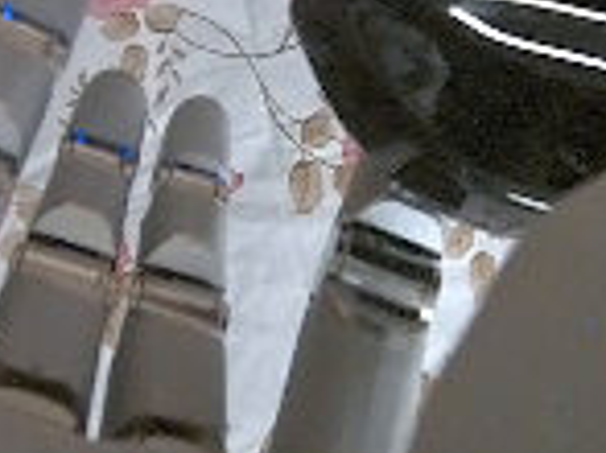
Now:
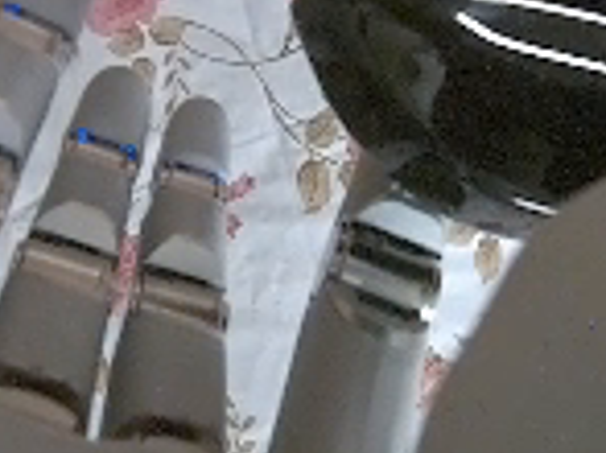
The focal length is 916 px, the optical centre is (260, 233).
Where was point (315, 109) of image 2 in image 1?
[311, 107]
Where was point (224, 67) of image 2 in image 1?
[219, 59]
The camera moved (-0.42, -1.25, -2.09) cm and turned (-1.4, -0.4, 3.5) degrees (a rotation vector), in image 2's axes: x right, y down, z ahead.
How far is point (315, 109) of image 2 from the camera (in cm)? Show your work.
Match in image 1: (311, 107)
Lens distortion: small, but non-square pixels can throw off triangulation
Depth by eye ≈ 54.5 cm
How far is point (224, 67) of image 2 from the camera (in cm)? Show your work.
Match in image 1: (219, 59)
Lens distortion: small, but non-square pixels can throw off triangulation
Depth by eye ≈ 55.4 cm
